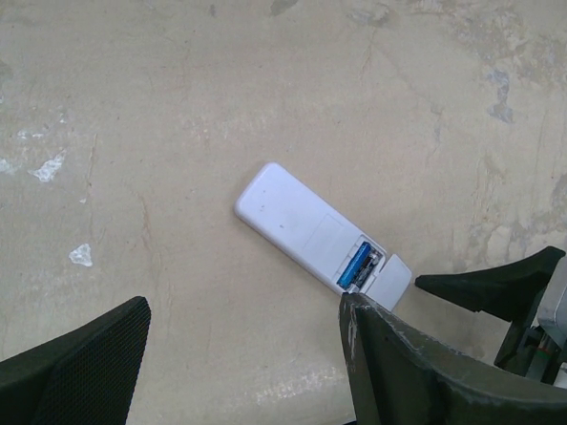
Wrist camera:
With the gripper as reference, the blue battery at <345, 281> sits to the right.
Only counting the approach direction, the blue battery at <345, 281> is forward of the fingertip plane by 116 millimetres.
